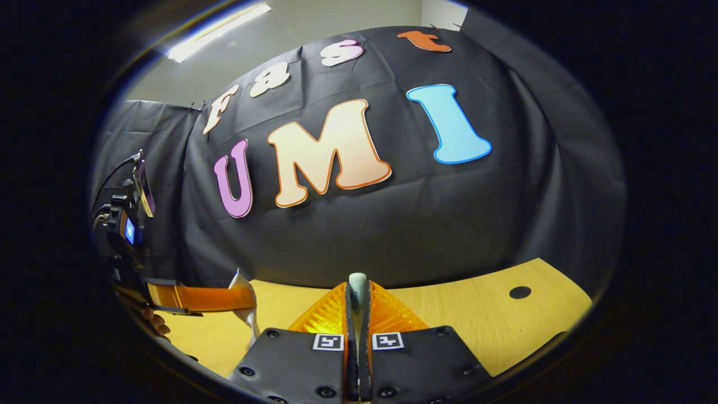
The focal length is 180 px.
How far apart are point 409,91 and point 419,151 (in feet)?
0.806

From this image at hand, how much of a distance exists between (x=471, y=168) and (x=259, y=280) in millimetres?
914

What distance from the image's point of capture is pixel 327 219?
54.0cm

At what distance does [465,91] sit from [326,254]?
0.752 metres

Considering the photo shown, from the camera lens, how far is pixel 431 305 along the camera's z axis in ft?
1.001

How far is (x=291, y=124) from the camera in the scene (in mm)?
543

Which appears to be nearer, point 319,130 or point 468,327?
point 468,327

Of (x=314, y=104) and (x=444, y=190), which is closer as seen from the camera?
(x=444, y=190)

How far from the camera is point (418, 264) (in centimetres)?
45.1

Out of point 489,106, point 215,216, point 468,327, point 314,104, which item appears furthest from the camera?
point 215,216

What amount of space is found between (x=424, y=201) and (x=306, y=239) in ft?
1.277

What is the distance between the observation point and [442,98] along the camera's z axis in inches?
16.14

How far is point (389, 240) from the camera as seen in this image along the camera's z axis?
479mm

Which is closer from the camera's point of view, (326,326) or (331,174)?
(326,326)

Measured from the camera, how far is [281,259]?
23.82 inches

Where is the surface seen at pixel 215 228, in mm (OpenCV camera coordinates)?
(-662, 108, 635)

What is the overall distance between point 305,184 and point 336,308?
1.687ft

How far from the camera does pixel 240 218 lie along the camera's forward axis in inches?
24.42

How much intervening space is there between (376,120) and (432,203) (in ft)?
1.053

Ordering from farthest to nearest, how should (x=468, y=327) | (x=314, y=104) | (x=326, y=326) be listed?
(x=314, y=104)
(x=468, y=327)
(x=326, y=326)

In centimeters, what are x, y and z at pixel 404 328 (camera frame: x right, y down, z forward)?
(2.3, 7.0, 7.0)

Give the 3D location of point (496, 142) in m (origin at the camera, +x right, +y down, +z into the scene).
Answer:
(0.383, -0.204, 0.359)

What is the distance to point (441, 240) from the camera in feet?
1.409
